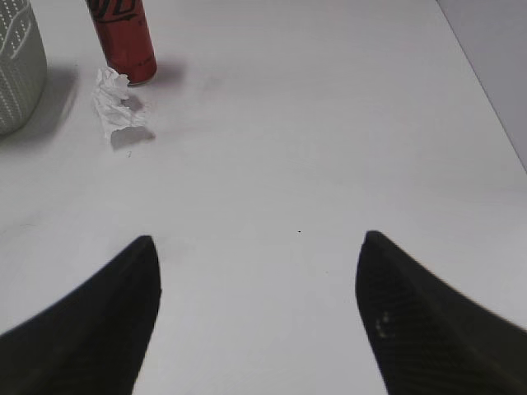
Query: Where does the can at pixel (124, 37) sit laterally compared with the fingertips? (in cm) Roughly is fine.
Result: About 15 centimetres left.
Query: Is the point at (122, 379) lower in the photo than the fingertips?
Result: Yes.
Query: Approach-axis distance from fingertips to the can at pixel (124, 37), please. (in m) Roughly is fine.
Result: The can at pixel (124, 37) is 0.41 metres ahead.
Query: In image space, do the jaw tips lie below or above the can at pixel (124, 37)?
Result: In the image, the jaw tips are below the can at pixel (124, 37).
